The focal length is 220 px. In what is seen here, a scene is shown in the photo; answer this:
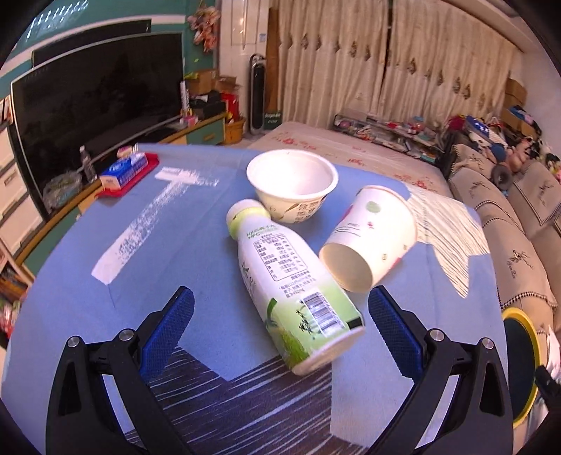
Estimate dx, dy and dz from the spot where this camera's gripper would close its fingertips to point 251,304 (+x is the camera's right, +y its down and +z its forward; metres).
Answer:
(-0.021, 0.023, 0.032)

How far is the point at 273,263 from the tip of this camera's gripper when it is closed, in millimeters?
15

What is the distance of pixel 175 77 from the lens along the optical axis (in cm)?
133.3

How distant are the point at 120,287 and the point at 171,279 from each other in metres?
0.06

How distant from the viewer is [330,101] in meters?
2.17

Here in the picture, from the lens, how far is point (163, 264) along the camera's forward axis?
18.2 cm

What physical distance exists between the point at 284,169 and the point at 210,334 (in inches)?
6.77

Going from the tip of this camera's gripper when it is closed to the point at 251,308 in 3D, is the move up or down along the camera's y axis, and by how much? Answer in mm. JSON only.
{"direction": "down", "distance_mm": 26}

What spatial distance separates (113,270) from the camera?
0.17 meters

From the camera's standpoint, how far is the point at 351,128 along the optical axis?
2.06 meters

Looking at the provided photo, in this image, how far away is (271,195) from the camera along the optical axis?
18.1 centimetres

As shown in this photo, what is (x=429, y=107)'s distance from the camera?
1722 millimetres

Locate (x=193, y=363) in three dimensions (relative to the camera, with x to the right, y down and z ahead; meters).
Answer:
(-0.061, 0.095, 0.123)

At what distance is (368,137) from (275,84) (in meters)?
1.27

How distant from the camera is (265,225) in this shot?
16.7 centimetres

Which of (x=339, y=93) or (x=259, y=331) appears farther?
(x=339, y=93)

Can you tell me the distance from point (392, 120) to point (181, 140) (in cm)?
227.6

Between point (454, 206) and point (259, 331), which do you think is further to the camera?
point (454, 206)

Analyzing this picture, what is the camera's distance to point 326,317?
0.342 feet

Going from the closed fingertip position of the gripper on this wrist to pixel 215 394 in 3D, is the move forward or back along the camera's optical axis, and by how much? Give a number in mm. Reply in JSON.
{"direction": "back", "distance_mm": 21}

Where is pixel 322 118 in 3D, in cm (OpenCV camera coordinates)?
(53.3, -136.3, 231.3)

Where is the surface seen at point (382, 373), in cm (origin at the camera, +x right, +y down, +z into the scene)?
(7.8, 10.7, 12.1)

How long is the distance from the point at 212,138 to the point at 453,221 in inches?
76.58

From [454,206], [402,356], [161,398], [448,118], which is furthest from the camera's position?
[448,118]

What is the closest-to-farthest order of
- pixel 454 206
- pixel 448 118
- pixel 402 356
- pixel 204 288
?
pixel 402 356, pixel 204 288, pixel 454 206, pixel 448 118

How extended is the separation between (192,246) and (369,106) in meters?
2.68

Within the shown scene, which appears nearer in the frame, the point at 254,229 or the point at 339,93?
the point at 254,229
